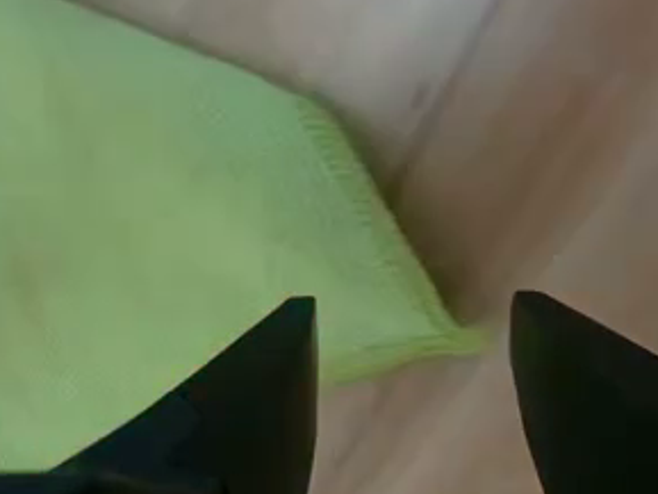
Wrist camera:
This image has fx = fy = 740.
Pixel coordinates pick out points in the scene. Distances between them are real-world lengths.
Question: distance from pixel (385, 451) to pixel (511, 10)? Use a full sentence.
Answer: The Euclidean distance from pixel (385, 451) to pixel (511, 10) measures 9.3 cm.

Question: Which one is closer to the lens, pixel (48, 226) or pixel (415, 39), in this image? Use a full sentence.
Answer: Between pixel (415, 39) and pixel (48, 226), the nearer to the camera turns out to be pixel (415, 39).

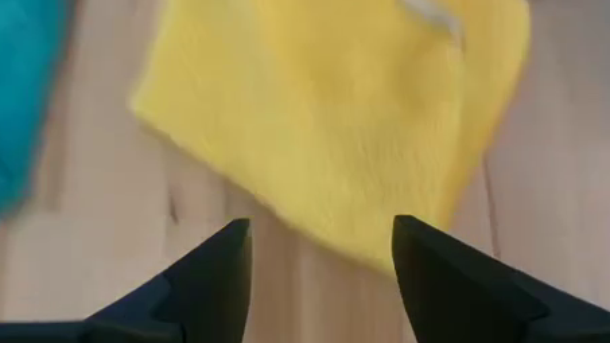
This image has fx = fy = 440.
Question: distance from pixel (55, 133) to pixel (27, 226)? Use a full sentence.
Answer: The Euclidean distance from pixel (55, 133) to pixel (27, 226) measures 4.5 cm.

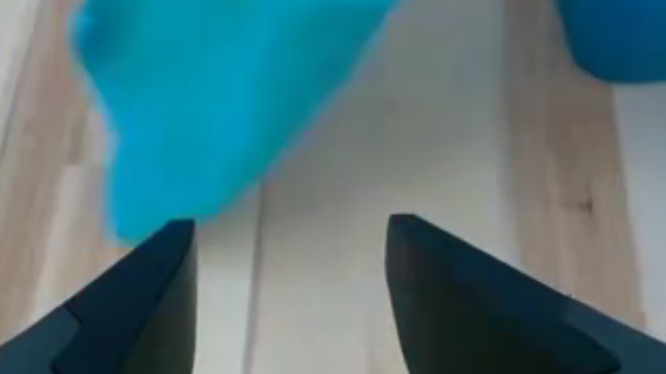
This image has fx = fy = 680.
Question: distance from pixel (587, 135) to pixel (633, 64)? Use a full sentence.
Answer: The Euclidean distance from pixel (587, 135) to pixel (633, 64) measures 3.0 cm.

